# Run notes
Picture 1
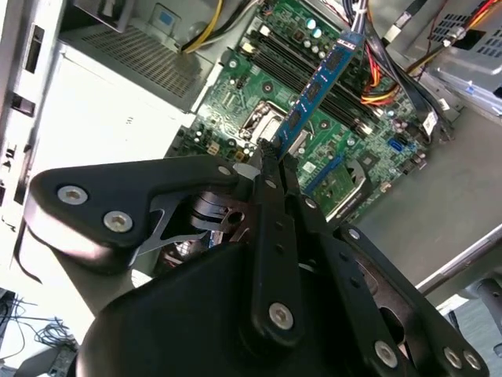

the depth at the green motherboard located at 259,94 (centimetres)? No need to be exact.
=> 33 centimeters.
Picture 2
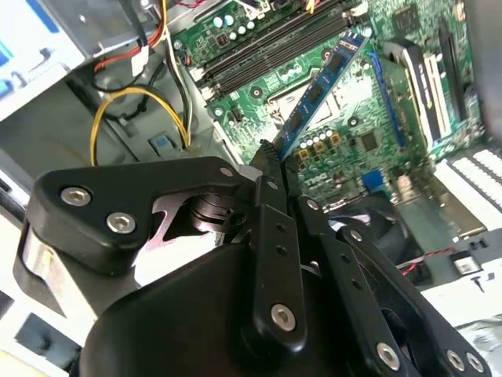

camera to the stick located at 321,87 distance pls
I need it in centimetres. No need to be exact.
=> 15 centimeters.
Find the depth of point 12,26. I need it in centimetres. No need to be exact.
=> 14 centimeters.
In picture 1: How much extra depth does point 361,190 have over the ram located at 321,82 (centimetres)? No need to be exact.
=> 16 centimeters.
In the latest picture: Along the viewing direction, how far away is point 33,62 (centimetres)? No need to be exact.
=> 15 centimeters.
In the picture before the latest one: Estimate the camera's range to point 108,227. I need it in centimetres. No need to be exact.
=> 7 centimeters.
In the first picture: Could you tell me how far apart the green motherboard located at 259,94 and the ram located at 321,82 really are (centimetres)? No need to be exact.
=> 19 centimeters.
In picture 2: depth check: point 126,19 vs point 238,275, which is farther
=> Point 126,19.
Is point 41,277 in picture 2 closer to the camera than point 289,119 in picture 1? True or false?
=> True.
